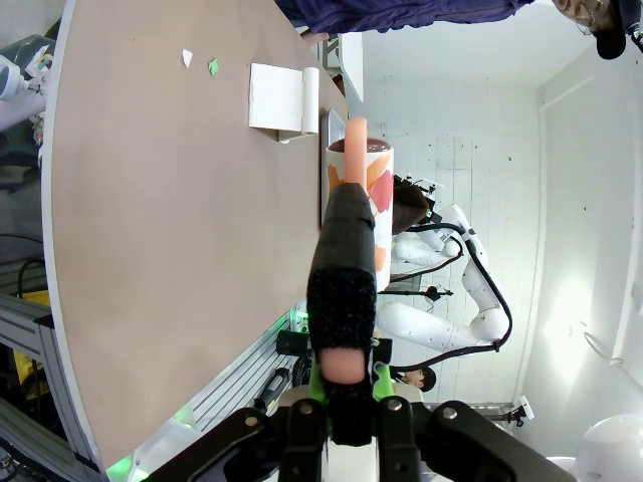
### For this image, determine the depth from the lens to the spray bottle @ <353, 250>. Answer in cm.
about 9.7 cm

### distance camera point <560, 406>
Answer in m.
about 2.713 m

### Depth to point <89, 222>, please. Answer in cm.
about 24.4 cm

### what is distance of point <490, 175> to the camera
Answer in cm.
about 373.9 cm

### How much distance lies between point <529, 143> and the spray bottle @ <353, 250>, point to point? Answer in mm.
about 4296 mm

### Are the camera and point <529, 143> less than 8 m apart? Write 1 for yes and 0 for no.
1

